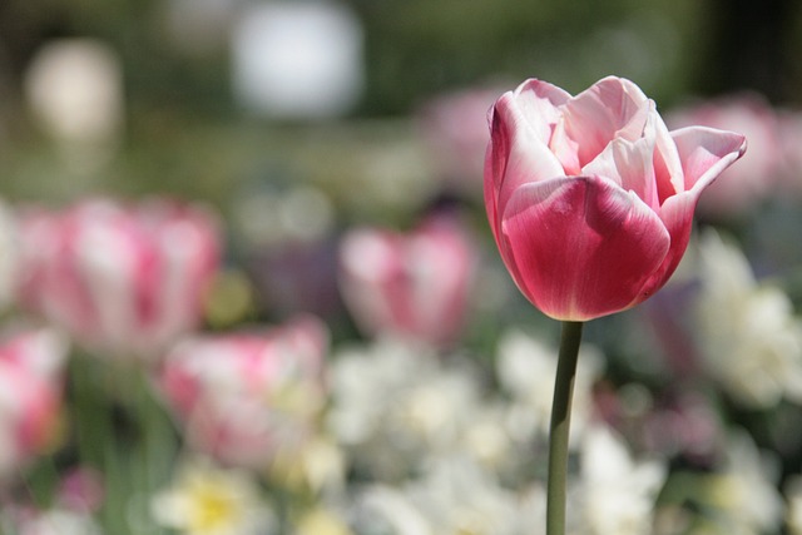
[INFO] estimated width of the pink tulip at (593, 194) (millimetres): 56
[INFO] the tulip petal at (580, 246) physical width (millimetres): 39
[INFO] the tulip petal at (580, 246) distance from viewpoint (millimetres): 437
